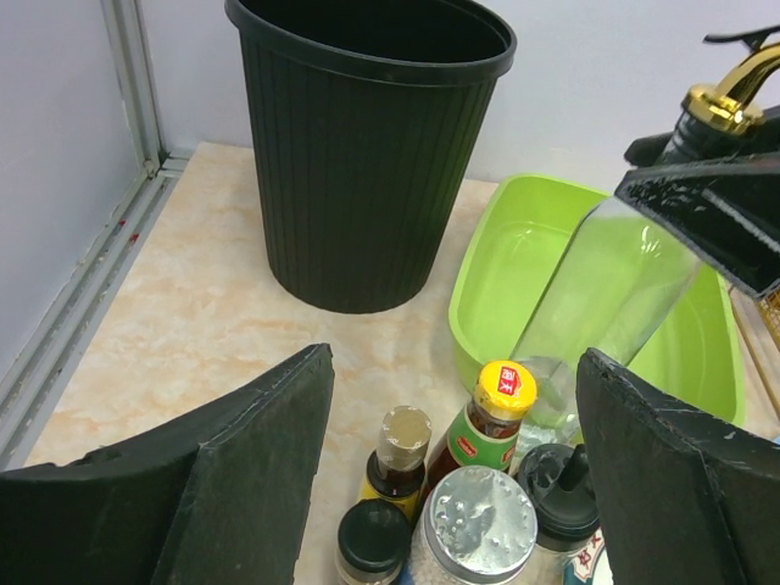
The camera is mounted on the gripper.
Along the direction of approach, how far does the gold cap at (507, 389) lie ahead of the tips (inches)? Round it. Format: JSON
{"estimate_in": 2}

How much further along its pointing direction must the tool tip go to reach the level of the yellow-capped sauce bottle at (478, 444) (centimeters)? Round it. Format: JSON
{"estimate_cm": 4}

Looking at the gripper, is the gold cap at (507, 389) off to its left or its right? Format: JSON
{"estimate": "right"}

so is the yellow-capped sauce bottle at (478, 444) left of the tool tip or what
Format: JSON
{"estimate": false}

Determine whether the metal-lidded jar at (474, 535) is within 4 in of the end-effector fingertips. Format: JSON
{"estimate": false}

